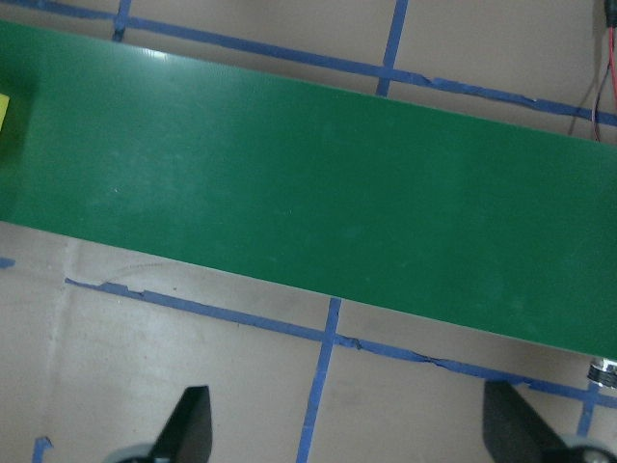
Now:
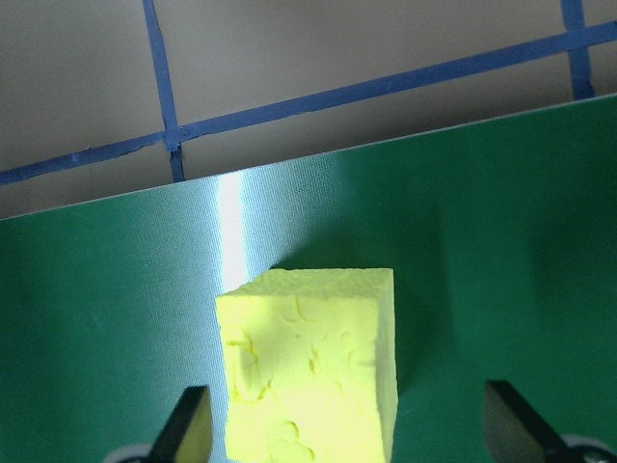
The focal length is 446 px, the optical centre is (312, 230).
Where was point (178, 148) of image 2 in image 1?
[122, 30]
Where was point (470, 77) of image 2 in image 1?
[322, 68]
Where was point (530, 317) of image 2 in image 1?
[284, 197]
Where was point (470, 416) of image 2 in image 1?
[233, 242]
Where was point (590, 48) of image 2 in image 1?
[391, 81]
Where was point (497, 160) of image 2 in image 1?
[300, 106]
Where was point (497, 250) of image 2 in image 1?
[282, 155]
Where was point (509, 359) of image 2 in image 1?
[265, 216]
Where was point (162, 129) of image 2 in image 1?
[116, 13]
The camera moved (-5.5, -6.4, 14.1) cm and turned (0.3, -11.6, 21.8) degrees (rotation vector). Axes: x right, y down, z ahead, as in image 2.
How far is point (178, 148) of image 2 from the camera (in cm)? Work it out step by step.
Same point in image 1: (122, 30)
Lens distortion: small
With the camera's turn undone = (122, 30) rotated by (-0.3, 11.6, -21.8) degrees = (166, 110)
Parallax in y = 110 - 148 = -38 px
Pixels from centre = 110 - 230 = -120 px
Depth = (focal length * move down - pixels from centre * move ahead) / parallax = (446 * (-6.4) - (-120) * 14.1) / (-38) = (-2854.4 - (-1692)) / (-38) = -1162.4 / (-38) = 30.6 cm
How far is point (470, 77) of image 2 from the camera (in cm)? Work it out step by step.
Same point in image 1: (322, 68)
Lens distortion: small
With the camera's turn undone = (322, 68) rotated by (-0.3, 11.6, -21.8) degrees = (350, 60)
Parallax in x = 350 - 470 = -120 px
Pixels from centre = 350 - 312 = 38 px
Depth = (focal length * move right - pixels from centre * move ahead) / parallax = (446 * (-5.5) - 38 * 14.1) / (-120) = (-2453 - 535.8) / (-120) = -2988.8 / (-120) = 24.9 cm
